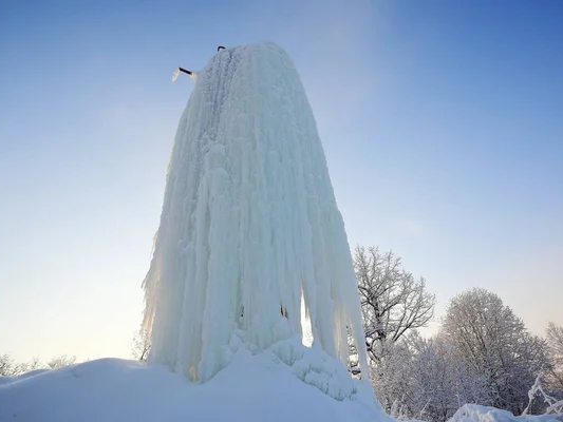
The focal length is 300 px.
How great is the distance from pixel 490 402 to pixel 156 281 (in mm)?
20669

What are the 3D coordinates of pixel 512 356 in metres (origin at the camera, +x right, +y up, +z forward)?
(15.50, -9.74, 19.40)

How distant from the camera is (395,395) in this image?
12890 millimetres

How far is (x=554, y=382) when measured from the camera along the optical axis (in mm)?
22904

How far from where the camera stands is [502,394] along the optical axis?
18.1 m

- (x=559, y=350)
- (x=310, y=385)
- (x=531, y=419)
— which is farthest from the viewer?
(x=559, y=350)

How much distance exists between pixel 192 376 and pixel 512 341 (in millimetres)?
24830

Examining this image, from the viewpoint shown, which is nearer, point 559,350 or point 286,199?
point 286,199

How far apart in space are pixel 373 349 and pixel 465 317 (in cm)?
1188

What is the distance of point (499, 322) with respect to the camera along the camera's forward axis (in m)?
20.7

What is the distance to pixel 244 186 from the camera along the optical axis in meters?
4.03

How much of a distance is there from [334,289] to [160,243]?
2.57 m

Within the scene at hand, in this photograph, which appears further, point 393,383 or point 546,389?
point 546,389

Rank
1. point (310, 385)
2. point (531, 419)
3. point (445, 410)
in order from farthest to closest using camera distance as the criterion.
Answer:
1. point (445, 410)
2. point (531, 419)
3. point (310, 385)

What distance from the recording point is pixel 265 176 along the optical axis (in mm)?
4142

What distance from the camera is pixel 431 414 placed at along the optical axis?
508 inches

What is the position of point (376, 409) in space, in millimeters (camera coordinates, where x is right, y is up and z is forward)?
(1019, -2137, 3154)

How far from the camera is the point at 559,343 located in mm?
23086

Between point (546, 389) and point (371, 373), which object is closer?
point (371, 373)

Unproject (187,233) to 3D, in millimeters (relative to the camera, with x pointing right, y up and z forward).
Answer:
(-1277, -307, 4072)

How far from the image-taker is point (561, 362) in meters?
22.3

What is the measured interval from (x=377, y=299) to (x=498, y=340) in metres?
10.9

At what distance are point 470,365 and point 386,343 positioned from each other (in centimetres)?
865
